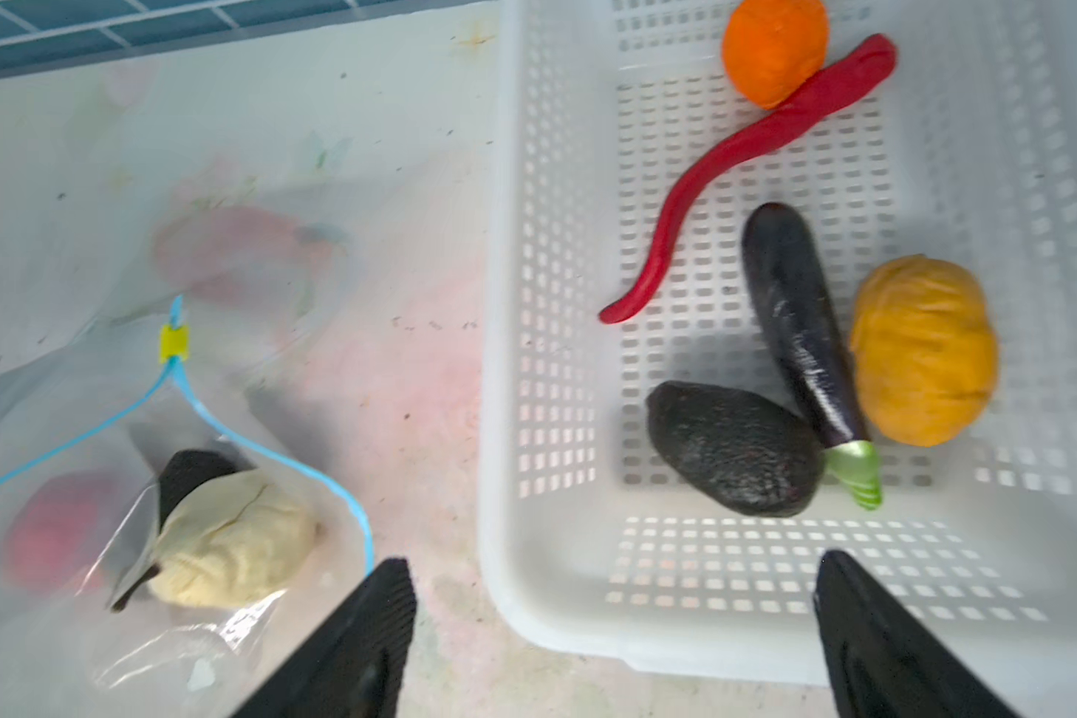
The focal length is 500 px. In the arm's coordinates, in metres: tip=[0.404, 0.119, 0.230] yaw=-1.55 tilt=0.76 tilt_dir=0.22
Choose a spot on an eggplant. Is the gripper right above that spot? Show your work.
Eggplant: pixel (798, 324)
Spot straight below the gripper: (667, 490)
Error right in the picture ≈ 0.073 m
Error up in the picture ≈ 0.079 m
Picture right, in the arm's axes = (cos(yaw), sin(yaw)) = (cos(-1.55), sin(-1.55)) = (0.021, -1.000)
Picture up, in the arm's axes = (-sin(yaw), cos(yaw)) = (1.000, 0.021)
Move = error right · picture right + error up · picture up = 0.073 · (0.021, -1.000) + 0.079 · (1.000, 0.021) = (0.081, -0.071) m
Goal = tip + move = (0.404, 0.119) + (0.081, -0.071) = (0.485, 0.048) m
Distance to move = √(0.081² + (-0.071)²) = 0.108 m
Lined up (within 0.02 m)? 0.108 ≥ 0.02, so no
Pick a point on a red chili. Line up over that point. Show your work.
Red chili: pixel (750, 139)
Spot straight below the gripper: (667, 490)
Error right in the picture ≈ 0.061 m
Error up in the picture ≈ 0.194 m
Picture right, in the arm's axes = (cos(yaw), sin(yaw)) = (cos(-1.55), sin(-1.55)) = (0.021, -1.000)
Picture up, in the arm's axes = (-sin(yaw), cos(yaw)) = (1.000, 0.021)
Move = error right · picture right + error up · picture up = 0.061 · (0.021, -1.000) + 0.194 · (1.000, 0.021) = (0.195, -0.057) m
Goal = tip + move = (0.404, 0.119) + (0.195, -0.057) = (0.599, 0.062) m
Distance to move = √(0.195² + (-0.057)²) = 0.203 m
Lined up before moving (within 0.02 m)? 0.203 ≥ 0.02, so no
